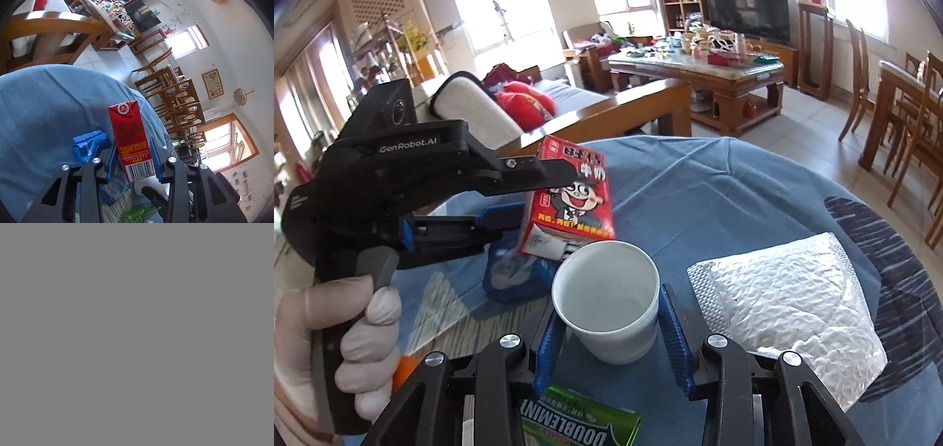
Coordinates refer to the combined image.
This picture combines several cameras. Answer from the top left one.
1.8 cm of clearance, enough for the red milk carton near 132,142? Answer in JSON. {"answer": false}
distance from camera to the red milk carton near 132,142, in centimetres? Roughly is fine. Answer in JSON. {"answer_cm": 10}
